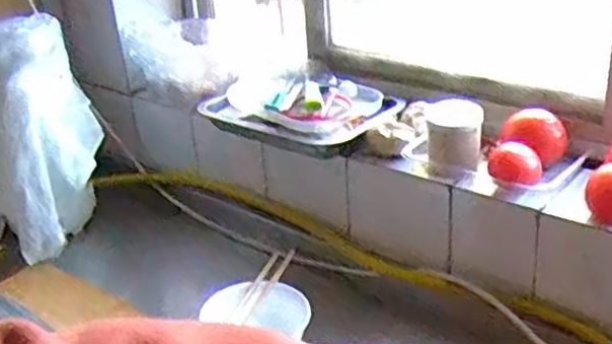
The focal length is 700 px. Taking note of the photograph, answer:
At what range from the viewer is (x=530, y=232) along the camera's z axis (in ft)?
2.407

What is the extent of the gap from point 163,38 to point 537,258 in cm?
68.1

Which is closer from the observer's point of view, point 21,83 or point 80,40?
point 21,83

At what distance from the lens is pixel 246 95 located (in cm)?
99.0

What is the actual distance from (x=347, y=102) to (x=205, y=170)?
1.129 feet

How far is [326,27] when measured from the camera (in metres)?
1.002

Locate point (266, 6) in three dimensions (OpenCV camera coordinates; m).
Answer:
(-0.081, -0.343, 1.445)

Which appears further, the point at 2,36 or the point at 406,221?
the point at 2,36

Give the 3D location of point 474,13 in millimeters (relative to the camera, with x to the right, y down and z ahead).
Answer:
(254, -238, 1042)

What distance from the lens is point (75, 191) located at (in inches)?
37.97

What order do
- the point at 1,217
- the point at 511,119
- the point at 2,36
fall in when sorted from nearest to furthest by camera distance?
1. the point at 511,119
2. the point at 1,217
3. the point at 2,36

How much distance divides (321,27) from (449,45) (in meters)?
0.200

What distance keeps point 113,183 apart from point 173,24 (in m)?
0.272

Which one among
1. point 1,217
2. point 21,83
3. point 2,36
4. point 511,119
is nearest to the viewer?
point 511,119

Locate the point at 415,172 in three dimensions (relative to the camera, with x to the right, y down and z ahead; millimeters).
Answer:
(131, 0, 832)

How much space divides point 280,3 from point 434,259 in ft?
2.664

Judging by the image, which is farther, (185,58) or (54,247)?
(185,58)

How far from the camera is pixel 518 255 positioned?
75.1 centimetres

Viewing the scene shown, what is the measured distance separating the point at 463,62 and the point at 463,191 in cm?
34.5

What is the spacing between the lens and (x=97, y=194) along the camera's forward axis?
1.103 m

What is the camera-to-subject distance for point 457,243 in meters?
0.805

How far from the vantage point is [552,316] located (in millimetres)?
740

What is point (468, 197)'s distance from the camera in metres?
0.776
